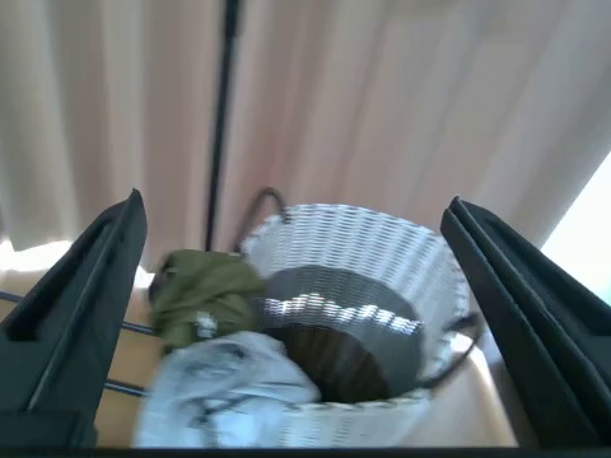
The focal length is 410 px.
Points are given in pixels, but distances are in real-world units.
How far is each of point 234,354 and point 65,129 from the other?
79.8cm

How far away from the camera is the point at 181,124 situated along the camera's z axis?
3.017 feet

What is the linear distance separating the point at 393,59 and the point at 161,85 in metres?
0.50

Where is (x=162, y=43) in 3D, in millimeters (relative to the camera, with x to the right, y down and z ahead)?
(-293, -379, 817)

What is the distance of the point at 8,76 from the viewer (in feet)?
2.74

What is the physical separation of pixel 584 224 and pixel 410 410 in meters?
0.68

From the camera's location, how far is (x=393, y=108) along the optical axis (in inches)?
37.39

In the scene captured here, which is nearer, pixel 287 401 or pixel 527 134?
pixel 287 401

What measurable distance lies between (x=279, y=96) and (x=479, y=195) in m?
0.53

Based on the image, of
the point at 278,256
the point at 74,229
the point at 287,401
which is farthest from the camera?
the point at 74,229

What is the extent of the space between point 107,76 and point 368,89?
1.858 ft

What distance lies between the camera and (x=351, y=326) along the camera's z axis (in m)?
0.90

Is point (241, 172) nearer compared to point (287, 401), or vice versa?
point (287, 401)

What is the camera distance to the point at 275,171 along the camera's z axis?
3.340 feet

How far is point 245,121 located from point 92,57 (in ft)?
1.14

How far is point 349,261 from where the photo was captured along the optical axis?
0.83 metres

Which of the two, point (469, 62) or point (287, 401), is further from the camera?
point (469, 62)

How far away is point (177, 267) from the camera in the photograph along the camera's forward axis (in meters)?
0.47

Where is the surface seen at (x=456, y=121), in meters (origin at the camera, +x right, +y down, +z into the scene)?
(0.336, -0.242, 0.961)

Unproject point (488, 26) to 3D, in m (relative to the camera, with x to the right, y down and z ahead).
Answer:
(0.354, -0.396, 0.834)

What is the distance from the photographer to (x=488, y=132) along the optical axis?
955mm

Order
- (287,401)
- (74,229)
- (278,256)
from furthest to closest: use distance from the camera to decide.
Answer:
(74,229), (278,256), (287,401)

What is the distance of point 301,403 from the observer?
0.42 m
